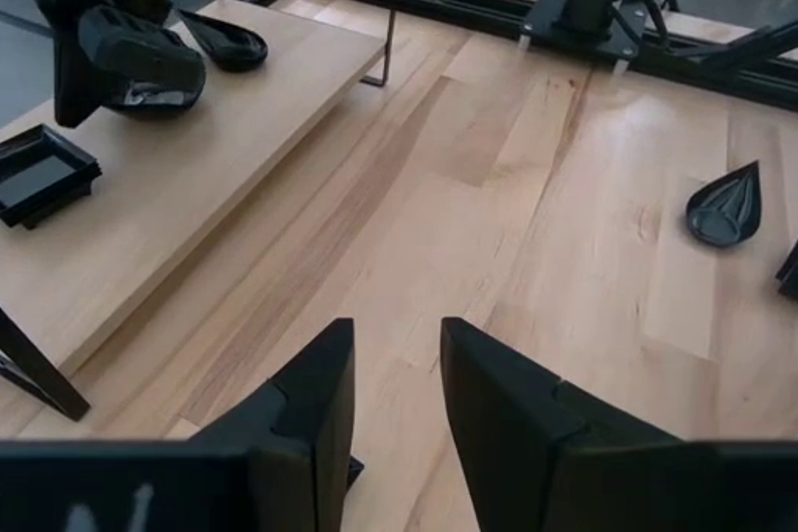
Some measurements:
| required lateral move for the glossy black teardrop-shaped mini plate at (727, 203) | Right. |
| distance camera to the glossy black teardrop-shaped mini plate at (727, 203) | 392 millimetres. |
